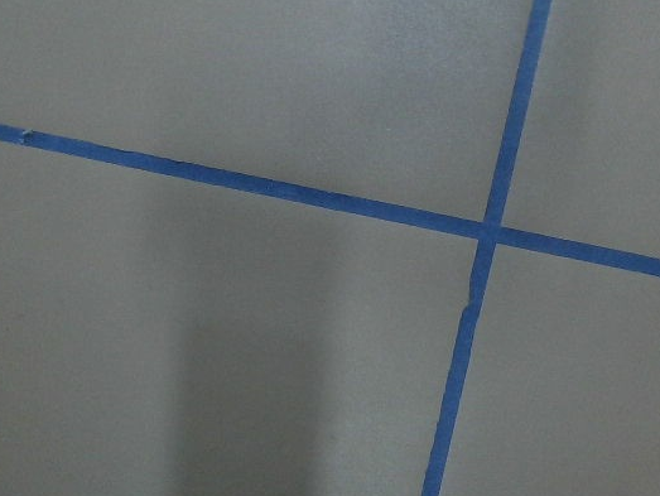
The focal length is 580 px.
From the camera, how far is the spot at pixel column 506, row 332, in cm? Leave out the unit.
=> 33.7
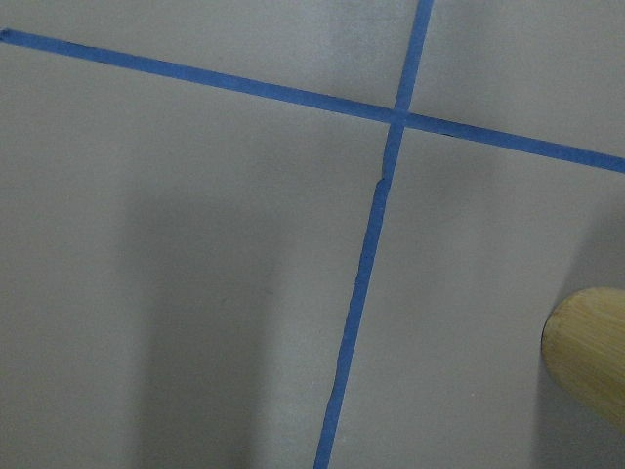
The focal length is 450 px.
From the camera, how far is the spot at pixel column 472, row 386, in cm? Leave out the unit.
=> 32.0
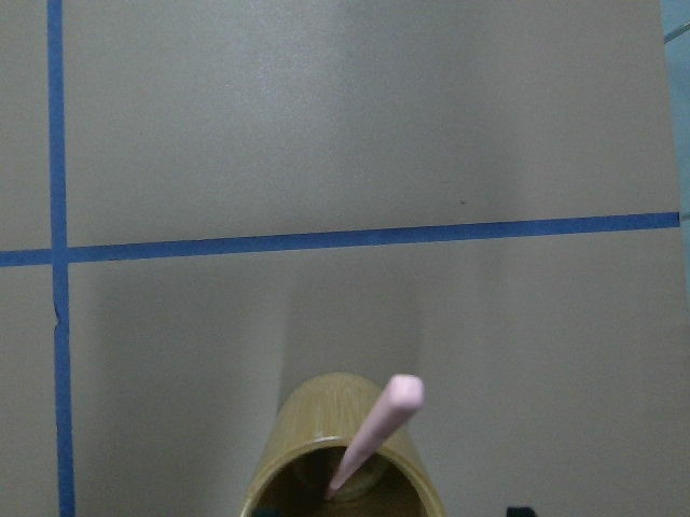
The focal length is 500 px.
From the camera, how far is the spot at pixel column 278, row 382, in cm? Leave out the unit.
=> 31.7
